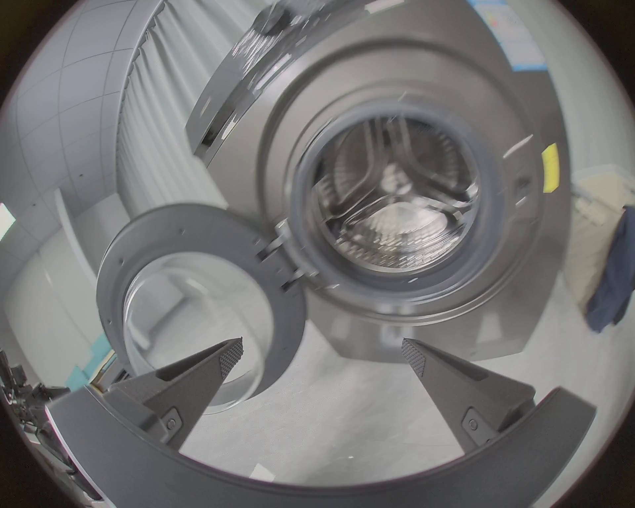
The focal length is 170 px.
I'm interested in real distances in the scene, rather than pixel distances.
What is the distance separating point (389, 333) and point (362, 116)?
42.4 centimetres

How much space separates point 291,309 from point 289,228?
0.163m

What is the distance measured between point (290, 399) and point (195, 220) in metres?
0.663

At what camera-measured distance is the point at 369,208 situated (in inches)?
20.47

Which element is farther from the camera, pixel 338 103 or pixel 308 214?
pixel 308 214

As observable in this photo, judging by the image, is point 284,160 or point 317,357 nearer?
point 284,160

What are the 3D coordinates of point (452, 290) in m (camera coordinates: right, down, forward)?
(0.213, 0.058, 0.226)

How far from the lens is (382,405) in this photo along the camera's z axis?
37.4 centimetres

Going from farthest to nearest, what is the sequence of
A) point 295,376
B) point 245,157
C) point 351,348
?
1. point 295,376
2. point 351,348
3. point 245,157

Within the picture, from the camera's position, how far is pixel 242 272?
293 mm

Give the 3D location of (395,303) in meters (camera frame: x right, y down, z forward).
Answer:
(0.144, 0.092, 0.299)

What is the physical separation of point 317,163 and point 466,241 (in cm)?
27.5

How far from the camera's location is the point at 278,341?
1.106 ft

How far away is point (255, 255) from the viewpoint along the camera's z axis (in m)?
0.299

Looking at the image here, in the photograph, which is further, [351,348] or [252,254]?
[351,348]

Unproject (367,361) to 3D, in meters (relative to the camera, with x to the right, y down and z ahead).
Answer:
(0.170, 0.370, 0.522)

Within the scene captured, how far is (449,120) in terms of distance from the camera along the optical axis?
0.127m

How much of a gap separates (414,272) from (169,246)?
1.499 ft

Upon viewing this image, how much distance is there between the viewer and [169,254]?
0.775ft

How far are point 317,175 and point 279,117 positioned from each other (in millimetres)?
107

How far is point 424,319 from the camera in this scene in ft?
1.003

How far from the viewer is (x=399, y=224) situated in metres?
0.506

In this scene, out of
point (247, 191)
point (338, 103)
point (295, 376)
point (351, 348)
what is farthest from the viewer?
point (295, 376)
